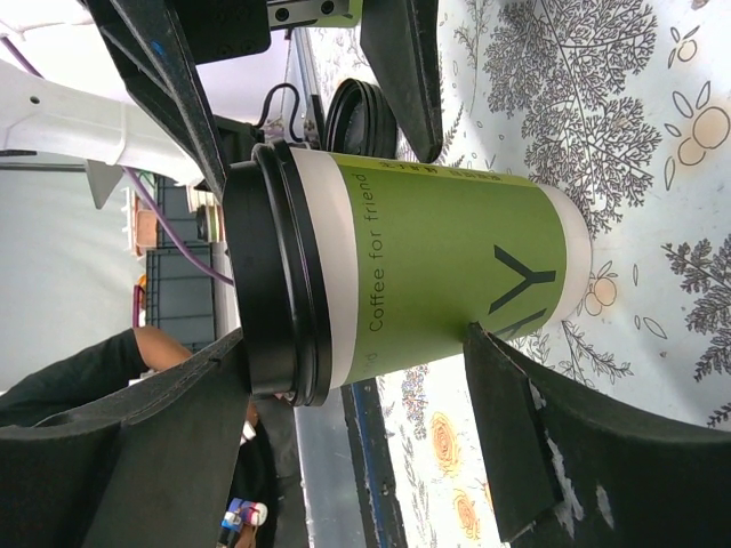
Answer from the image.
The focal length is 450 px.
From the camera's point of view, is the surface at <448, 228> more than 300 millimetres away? No.
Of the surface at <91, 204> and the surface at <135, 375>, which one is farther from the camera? The surface at <91, 204>.
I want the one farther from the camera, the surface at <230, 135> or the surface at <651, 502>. The surface at <230, 135>.
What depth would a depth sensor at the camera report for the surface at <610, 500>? Around 62 millimetres.
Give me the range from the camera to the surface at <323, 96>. Around 533 millimetres.
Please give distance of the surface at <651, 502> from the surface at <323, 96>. Around 543 millimetres.
